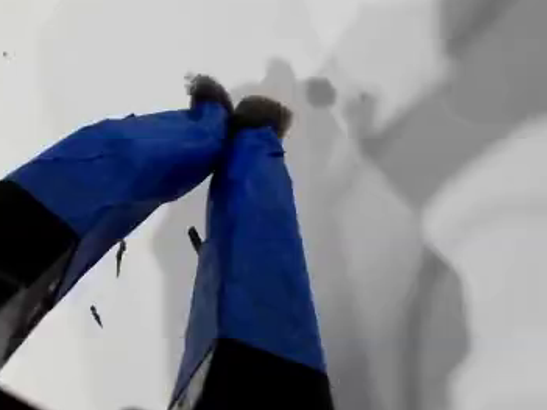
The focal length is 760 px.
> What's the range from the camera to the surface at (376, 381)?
19.0 centimetres
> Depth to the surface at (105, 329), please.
22.8 centimetres
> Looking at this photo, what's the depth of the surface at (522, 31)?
16.6 centimetres
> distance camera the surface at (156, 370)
22.1 centimetres
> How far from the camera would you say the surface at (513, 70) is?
16.7 centimetres
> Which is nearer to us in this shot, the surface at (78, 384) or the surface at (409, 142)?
The surface at (409, 142)
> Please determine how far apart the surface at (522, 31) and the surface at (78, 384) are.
16.0 centimetres
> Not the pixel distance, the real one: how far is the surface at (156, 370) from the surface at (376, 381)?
6.7 centimetres
